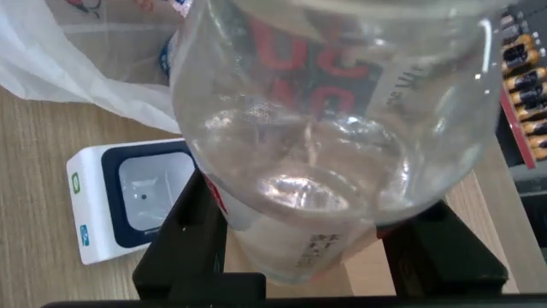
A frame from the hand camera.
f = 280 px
the spot at pixel (63, 196) depth estimate ... 25.3 cm
